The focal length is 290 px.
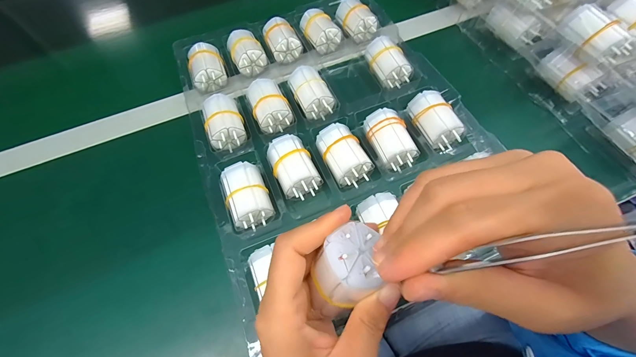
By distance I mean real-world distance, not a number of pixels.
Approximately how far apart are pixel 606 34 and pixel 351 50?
263mm

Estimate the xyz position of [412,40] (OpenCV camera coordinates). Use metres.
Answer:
(0.145, -0.212, 0.440)

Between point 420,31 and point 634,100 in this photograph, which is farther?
point 420,31

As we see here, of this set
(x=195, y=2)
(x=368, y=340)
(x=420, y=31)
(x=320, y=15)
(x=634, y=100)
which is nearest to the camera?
(x=368, y=340)

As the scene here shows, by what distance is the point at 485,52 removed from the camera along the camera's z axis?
0.371 meters

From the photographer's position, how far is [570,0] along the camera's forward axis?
335 millimetres

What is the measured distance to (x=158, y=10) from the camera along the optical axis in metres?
1.933

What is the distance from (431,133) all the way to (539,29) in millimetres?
191

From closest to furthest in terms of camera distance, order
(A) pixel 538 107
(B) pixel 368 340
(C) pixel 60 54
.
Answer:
1. (B) pixel 368 340
2. (A) pixel 538 107
3. (C) pixel 60 54

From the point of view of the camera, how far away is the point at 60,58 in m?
0.986

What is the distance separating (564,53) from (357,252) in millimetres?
342

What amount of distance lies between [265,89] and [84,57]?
1170 millimetres

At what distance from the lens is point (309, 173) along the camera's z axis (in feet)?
0.880

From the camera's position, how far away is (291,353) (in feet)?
0.462

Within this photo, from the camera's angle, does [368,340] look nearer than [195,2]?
Yes

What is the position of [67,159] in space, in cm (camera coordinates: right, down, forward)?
(-27.6, -2.1, 31.6)

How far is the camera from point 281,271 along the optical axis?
150mm

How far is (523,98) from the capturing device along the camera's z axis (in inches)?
13.53

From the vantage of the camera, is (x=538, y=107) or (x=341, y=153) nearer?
(x=341, y=153)

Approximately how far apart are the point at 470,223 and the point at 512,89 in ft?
1.096

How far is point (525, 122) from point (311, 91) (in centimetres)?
26.5

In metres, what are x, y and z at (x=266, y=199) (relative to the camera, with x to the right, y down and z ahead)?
(-0.048, 0.019, 0.267)

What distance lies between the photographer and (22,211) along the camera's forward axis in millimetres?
308
